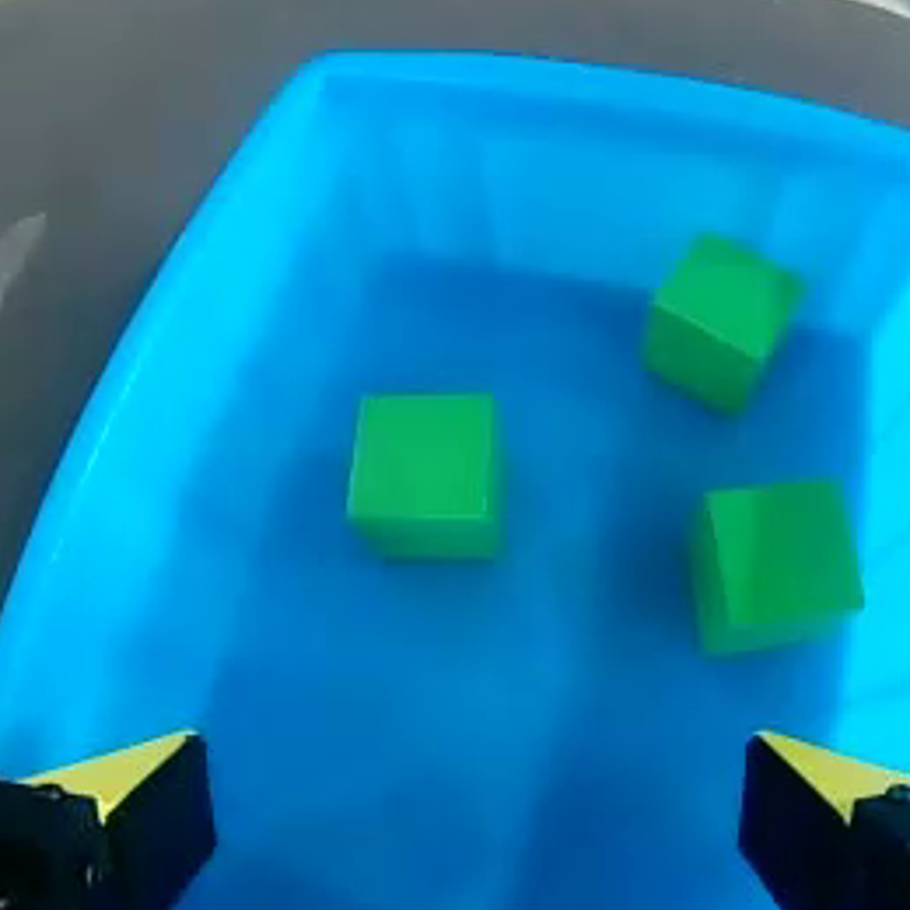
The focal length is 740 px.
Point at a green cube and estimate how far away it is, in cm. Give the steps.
Pixel: (428, 460)
Edge pixels: (351, 477), (498, 477)
Apparent span = 498 - 351 = 147 px
True span: about 3.1 cm
Depth = focal length * true span / apparent span = 740 * 3.1 / 147 = 15.6 cm
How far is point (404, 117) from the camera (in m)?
0.165
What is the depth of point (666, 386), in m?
0.189
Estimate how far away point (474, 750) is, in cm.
16.1
